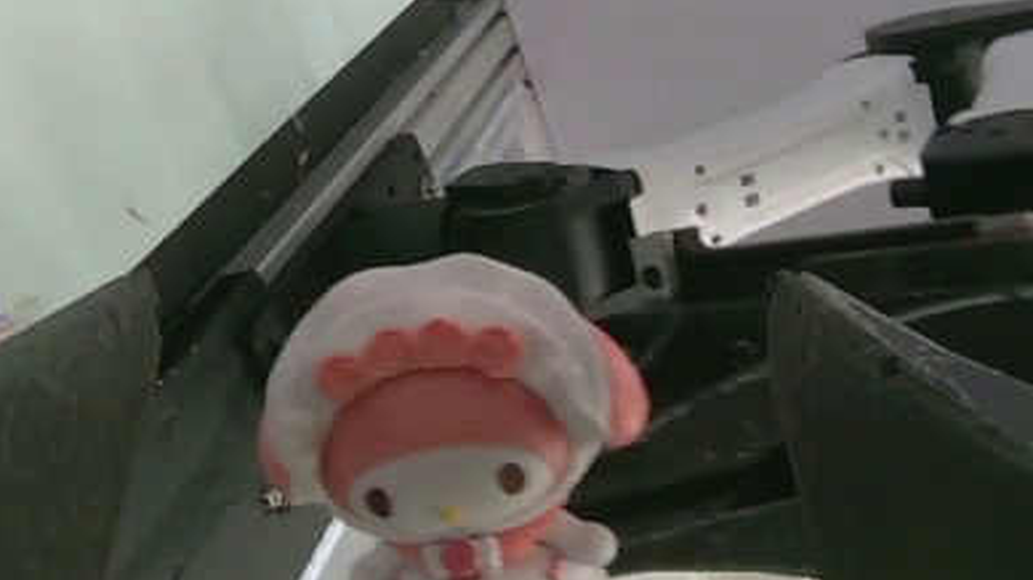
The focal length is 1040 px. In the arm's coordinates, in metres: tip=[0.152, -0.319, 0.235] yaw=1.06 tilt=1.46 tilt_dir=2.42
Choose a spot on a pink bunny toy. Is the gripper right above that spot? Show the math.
Pink bunny toy: at (445, 397)
Where the gripper would land: (456, 296)
Offset right in the picture ~ 0.004 m
Offset up in the picture ~ -0.013 m
Picture right, in the arm's axes = (cos(yaw), sin(yaw)) = (cos(1.06), sin(1.06)) = (0.489, 0.872)
Picture up, in the arm's axes = (-sin(yaw), cos(yaw)) = (-0.872, 0.489)
Move = offset right * picture right + offset up * picture up = 0.004 * (0.489, 0.872) + (-0.013) * (-0.872, 0.489) = (0.013, -0.003) m
New position = tip + move = (0.152, -0.319) + (0.013, -0.003) = (0.165, -0.322) m
Length of the move = sqrt(0.013**2 + (-0.003)**2) = 0.013 m
Lined up (within 0.02 m)? 0.013 < 0.02, so yes
